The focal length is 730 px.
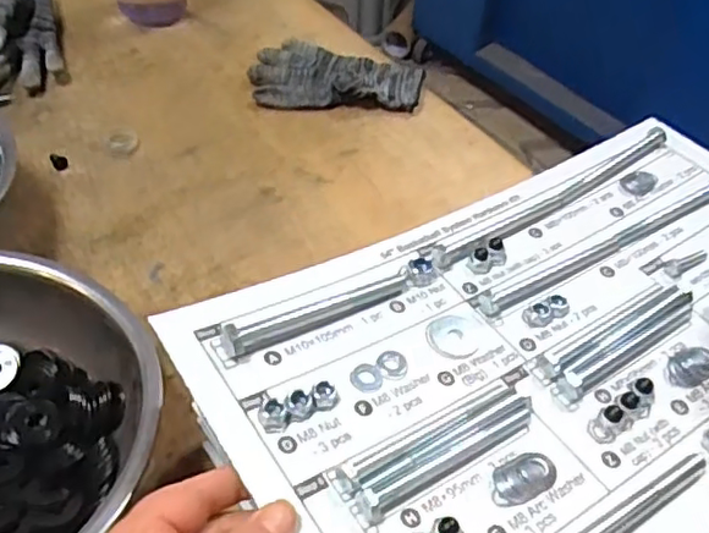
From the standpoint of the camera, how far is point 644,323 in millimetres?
407

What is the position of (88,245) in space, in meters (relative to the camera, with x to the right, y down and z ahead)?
(-0.212, -0.017, 0.581)

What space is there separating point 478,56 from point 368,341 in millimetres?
1720

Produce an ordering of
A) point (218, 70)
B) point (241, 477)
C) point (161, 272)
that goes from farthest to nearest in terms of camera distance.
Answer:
point (218, 70), point (161, 272), point (241, 477)

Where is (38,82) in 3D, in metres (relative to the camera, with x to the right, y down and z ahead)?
(-0.304, -0.177, 0.703)

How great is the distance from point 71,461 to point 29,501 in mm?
31

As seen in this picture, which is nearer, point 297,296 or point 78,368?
point 297,296

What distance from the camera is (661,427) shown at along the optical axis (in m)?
0.365

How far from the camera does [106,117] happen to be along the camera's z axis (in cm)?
69.5

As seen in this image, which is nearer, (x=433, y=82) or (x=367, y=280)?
(x=367, y=280)

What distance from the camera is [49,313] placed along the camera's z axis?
0.469 meters

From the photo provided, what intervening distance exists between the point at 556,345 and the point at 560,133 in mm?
1640

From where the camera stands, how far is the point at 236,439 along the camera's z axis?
327 mm

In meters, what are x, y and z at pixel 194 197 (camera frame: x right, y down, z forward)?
(-0.138, -0.060, 0.633)

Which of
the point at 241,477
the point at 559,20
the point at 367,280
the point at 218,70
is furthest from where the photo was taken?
the point at 559,20

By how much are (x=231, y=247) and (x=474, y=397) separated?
29.2 centimetres

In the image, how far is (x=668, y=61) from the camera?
5.069 feet

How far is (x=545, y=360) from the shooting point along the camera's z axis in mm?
388

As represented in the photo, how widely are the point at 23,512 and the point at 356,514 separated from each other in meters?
0.218

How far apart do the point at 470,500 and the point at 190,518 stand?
0.122 meters

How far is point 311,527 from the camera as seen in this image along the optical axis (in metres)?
0.305

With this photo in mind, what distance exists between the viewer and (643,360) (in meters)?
0.393
